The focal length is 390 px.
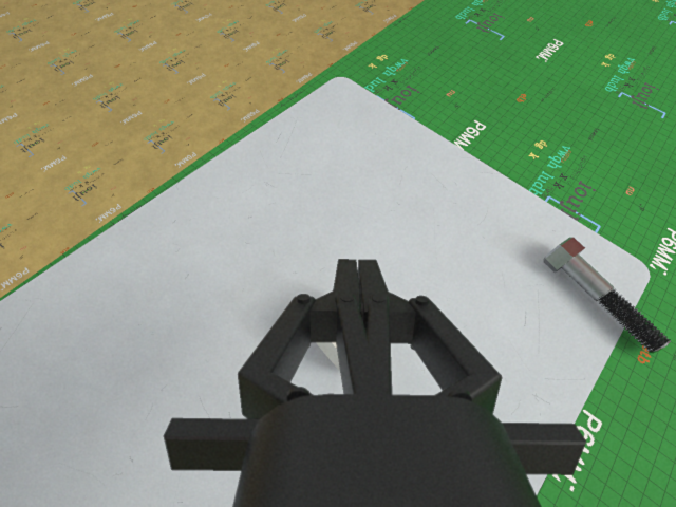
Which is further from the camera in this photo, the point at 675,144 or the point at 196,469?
the point at 675,144

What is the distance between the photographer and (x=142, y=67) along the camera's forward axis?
1821 millimetres

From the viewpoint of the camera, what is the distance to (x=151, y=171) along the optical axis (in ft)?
4.99

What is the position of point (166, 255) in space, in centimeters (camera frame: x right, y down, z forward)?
(-12.8, 0.1, 29.2)

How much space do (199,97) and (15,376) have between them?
1.73m

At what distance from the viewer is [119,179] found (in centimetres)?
149.4

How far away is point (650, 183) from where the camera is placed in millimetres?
357

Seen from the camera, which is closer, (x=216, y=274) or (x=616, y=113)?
(x=216, y=274)

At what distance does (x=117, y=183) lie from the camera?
4.867 ft

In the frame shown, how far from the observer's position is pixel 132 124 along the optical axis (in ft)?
5.38

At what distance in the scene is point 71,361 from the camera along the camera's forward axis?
250mm

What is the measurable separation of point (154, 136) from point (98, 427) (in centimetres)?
161.7

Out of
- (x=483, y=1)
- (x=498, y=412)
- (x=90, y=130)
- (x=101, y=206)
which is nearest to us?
(x=498, y=412)

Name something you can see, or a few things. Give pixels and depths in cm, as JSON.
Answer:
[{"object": "bolt", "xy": [604, 294], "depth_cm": 27.6}]

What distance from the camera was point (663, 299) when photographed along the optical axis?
0.30 metres

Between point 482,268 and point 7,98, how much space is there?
2.15 metres

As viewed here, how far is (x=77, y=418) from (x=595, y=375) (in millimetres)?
332

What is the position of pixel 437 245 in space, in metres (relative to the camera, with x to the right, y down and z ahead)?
(0.079, -0.006, 0.310)
